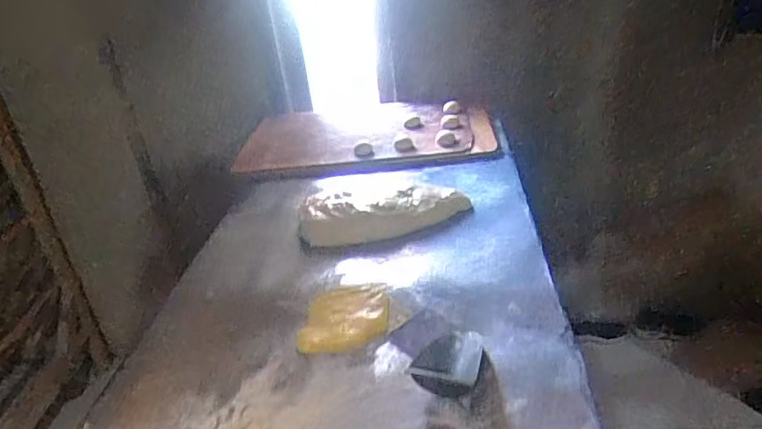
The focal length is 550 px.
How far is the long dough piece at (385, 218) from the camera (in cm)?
106.5
